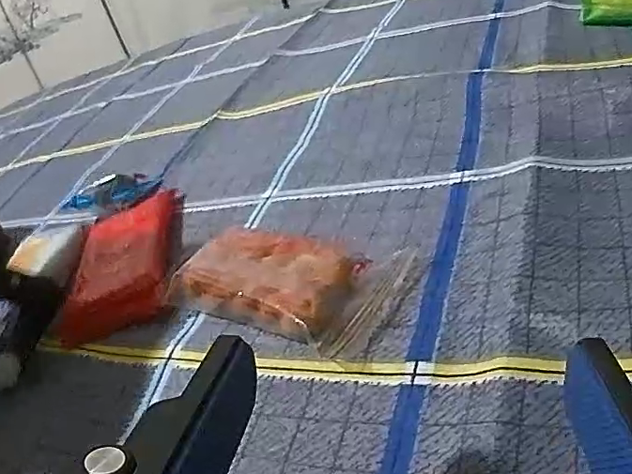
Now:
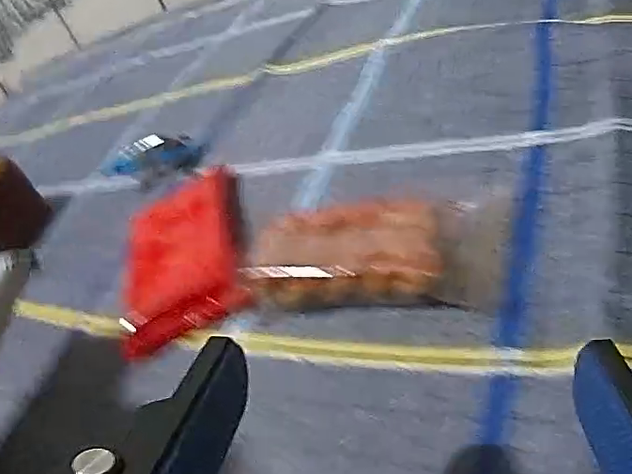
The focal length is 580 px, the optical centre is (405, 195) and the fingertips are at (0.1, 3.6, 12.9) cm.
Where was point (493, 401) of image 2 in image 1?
[406, 409]
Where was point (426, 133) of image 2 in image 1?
[363, 174]
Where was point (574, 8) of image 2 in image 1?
[507, 59]
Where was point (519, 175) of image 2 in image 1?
[442, 210]
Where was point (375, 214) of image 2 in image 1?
[303, 243]
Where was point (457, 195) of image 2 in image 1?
[382, 229]
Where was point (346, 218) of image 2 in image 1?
[274, 246]
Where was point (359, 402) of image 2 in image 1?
[285, 411]
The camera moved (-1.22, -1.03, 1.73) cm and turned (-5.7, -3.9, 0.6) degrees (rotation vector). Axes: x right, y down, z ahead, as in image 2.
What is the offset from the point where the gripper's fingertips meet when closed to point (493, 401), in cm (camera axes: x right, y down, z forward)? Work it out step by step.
Same point in image 1: (406, 409)
Lens distortion: small
Without the rotation = (406, 409) rotated by (5.7, 3.9, -0.6) degrees = (447, 346)
Shift in y = 346 - 401 = -55 px
Pixels from centre = 346 - 195 = 151 px
Depth = (focal length · move down - pixels from centre · move ahead) / shift = (580 · (-1.03) - 151 · 1.73) / (-55) = (-597.4 - 261.23) / (-55) = -858.63 / (-55) = 15.6 cm
Right of the camera ≈ 2.5 cm
Down from the camera ≈ 5.9 cm
Offset = (right, down, depth) - fingertips = (2.5, 5.9, 15.6) - (0.1, 3.6, 12.9) = (2.4, 2.3, 2.7) cm
Would the fingertips close on that exact spot? no
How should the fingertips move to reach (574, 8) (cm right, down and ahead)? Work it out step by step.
Same point in image 1: (507, 59)
Lens distortion: too large to triangulate
Depth by eye ≈ 32.2 cm
Right of the camera ≈ 10.0 cm
Down from the camera ≈ -11.1 cm
Offset = (right, down, depth) - fingertips = (10.0, -11.1, 32.2) - (0.1, 3.6, 12.9) = (9.9, -14.7, 19.3) cm
Would the fingertips close on that exact spot? no
